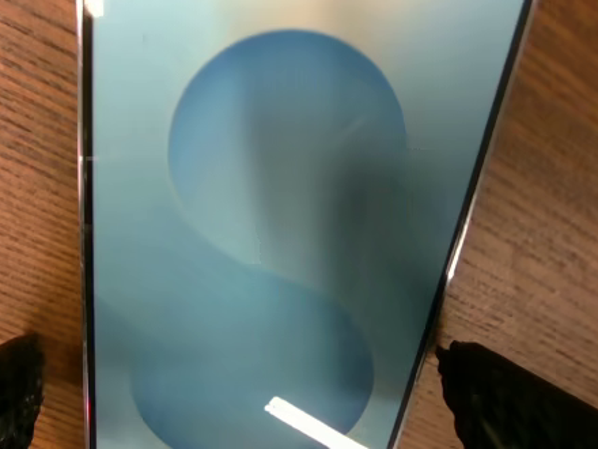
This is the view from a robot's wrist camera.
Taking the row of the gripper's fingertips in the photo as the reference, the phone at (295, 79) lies above it.
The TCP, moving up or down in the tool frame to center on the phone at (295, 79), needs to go 58 mm up.
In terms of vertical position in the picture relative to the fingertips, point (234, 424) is further down.
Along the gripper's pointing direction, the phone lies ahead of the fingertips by 8 mm.
